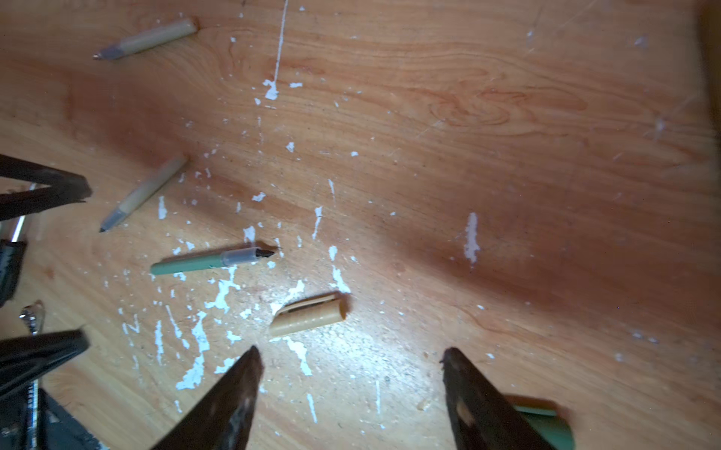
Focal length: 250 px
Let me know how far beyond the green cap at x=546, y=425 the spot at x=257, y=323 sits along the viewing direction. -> 6.3 cm
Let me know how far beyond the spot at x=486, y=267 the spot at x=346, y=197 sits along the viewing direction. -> 2.6 cm
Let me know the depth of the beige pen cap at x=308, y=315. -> 17.4 cm
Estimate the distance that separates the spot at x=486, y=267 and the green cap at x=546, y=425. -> 8.1 cm
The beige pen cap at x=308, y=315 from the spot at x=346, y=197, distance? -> 8.1 cm
